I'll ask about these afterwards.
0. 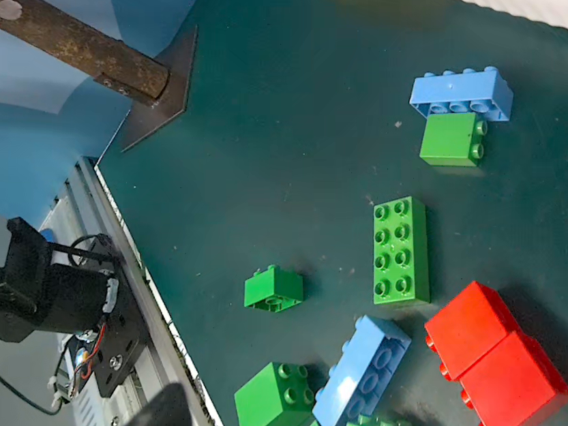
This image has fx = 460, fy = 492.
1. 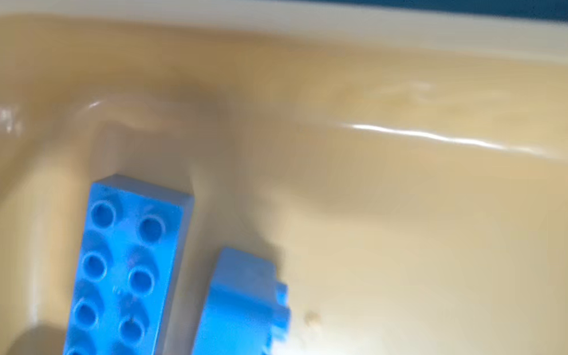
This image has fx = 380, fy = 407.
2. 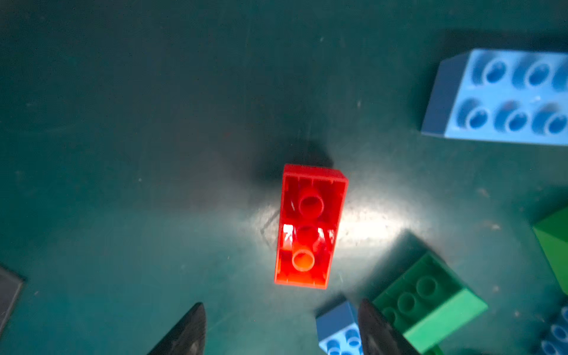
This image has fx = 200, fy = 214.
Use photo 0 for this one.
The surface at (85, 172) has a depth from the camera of 78 centimeters.
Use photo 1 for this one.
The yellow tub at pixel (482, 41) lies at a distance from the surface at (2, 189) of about 14 centimeters.
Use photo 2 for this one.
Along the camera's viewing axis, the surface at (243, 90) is 11 centimeters out.
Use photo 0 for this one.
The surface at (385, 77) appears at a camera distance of 38 centimeters.
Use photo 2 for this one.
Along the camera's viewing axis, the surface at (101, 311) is 17 centimeters out.
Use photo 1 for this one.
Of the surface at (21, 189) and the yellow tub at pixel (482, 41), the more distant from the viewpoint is the surface at (21, 189).
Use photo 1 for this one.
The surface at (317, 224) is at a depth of 14 centimeters.
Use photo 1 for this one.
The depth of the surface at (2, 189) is 11 centimeters.
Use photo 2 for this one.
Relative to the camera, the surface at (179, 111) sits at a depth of 11 centimeters.
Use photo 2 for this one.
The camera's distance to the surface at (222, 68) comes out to 10 centimeters.
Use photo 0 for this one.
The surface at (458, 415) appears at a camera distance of 26 centimeters.
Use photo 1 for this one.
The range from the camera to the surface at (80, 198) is 13 centimeters.
